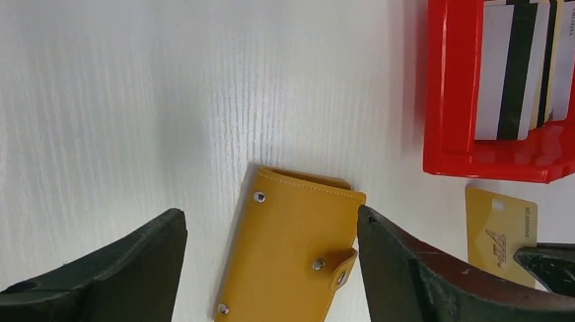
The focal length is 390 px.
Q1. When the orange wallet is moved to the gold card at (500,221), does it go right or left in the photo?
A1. right

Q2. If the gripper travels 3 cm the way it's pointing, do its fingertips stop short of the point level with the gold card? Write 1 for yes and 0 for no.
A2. 1

